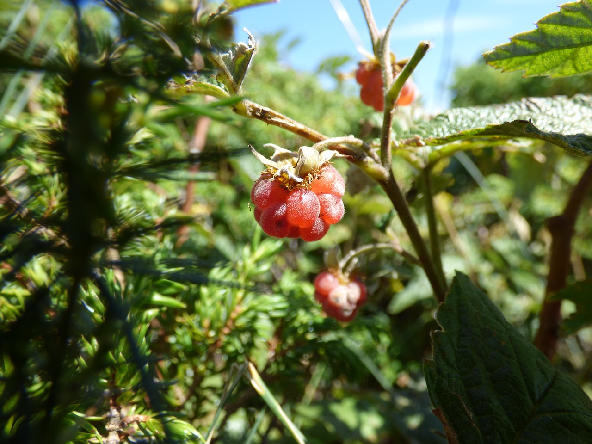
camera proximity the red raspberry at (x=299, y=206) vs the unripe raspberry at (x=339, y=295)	red raspberry
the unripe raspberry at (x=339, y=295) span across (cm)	1.1
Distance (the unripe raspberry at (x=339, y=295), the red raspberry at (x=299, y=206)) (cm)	3.7
